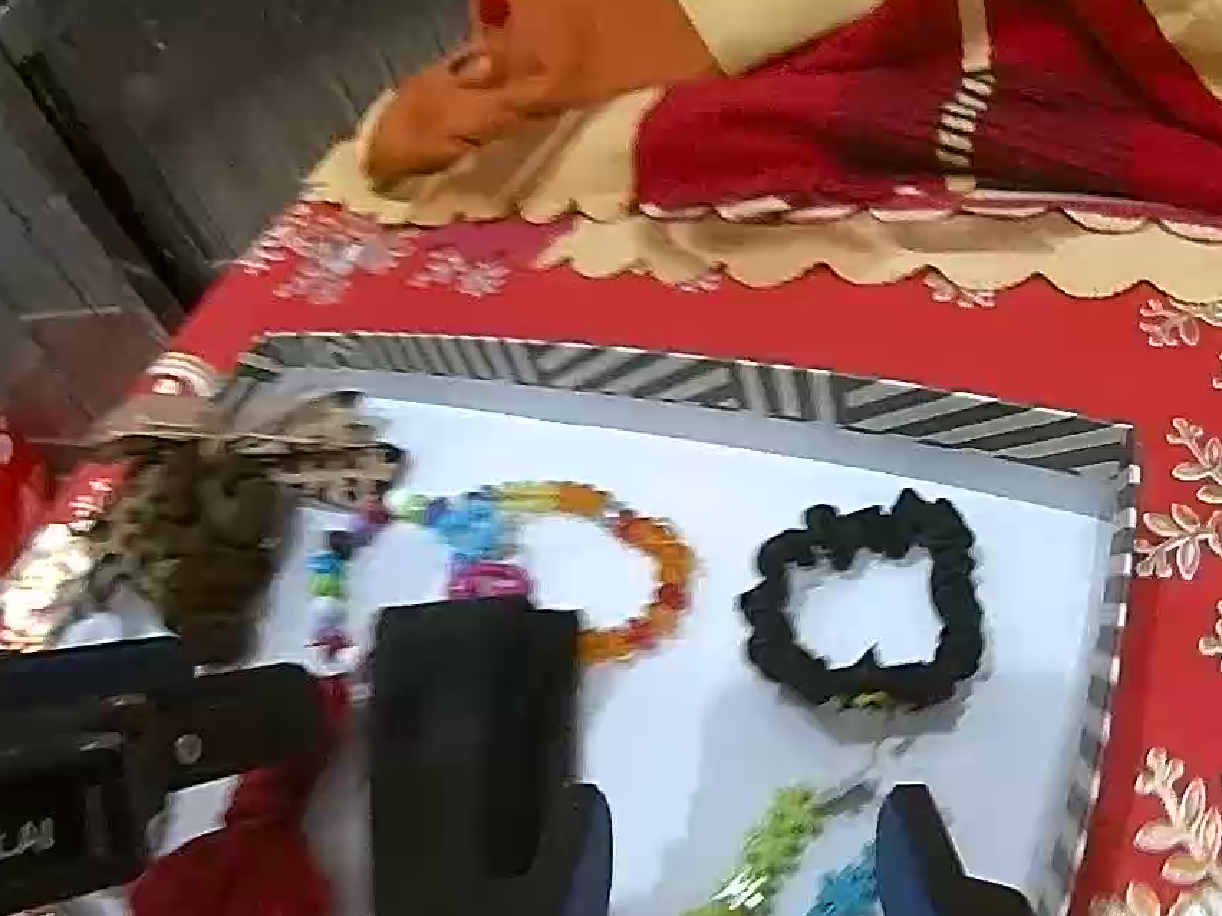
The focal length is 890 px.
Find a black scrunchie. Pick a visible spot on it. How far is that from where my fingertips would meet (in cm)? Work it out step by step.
Where the fingertips would meet: at (737, 832), depth ~ 12.9 cm
Black scrunchie: at (836, 537), depth ~ 22.8 cm
Ahead = object depth - fingertip depth = 22.8 - 12.9 = 9.9 cm
Right of the fingertips ~ 2.6 cm
Down from the fingertips ~ -5.0 cm
Distance = sqrt(ahead**2 + right**2 + down**2) = sqrt(9.9**2 + 2.6**2 + (-5.0)**2) = 11.4 cm
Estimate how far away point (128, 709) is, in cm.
11.3
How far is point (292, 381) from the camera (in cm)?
33.5
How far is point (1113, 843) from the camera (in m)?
0.182
